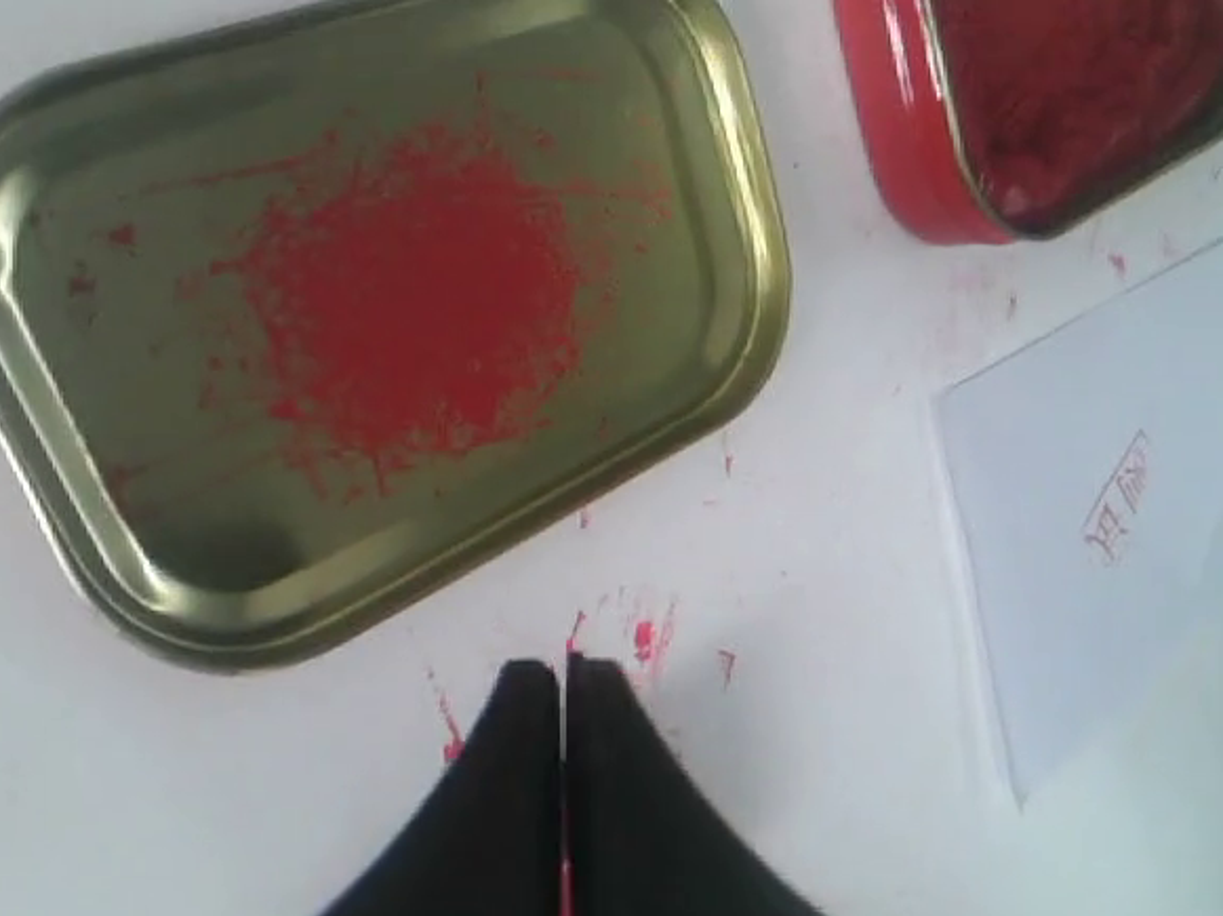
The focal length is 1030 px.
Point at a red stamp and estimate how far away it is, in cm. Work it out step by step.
Position in the image: (1108, 527)
Opposite edges: (1097, 553), (1146, 435)
Apparent size = sqrt((1146 - 1097)^2 + (553 - 435)^2) = 128 px
Physical size ≈ 3.6 cm
Depth = focal length * physical size / apparent size = 1030 * 3.6 / 128 = 29.0 cm
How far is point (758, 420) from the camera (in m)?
0.21
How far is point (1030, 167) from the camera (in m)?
0.22
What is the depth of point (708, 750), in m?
0.21
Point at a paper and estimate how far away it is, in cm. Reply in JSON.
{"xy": [1085, 443], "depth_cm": 26.7}
